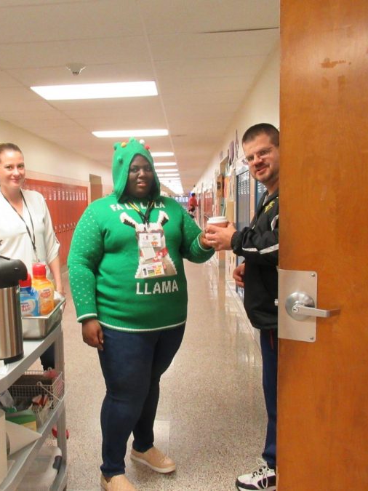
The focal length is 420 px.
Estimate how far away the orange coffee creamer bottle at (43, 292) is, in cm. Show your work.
Edges: (34, 263), (49, 313)
Real span ≈ 19.0 cm
Span in the image = √((49 - 34)² + (313 - 263)²) = 52 px
Depth = focal length · real span / span in the image = 420 · 19.0 / 52 = 153.5 cm
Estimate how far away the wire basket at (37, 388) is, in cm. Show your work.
Edges: (7, 390), (64, 385)
Real span ≈ 22.6 cm
Span in the image = √((64 - 7)² + (390 - 385)²) = 57 px
Depth = focal length · real span / span in the image = 420 · 22.6 / 57 = 166.5 cm
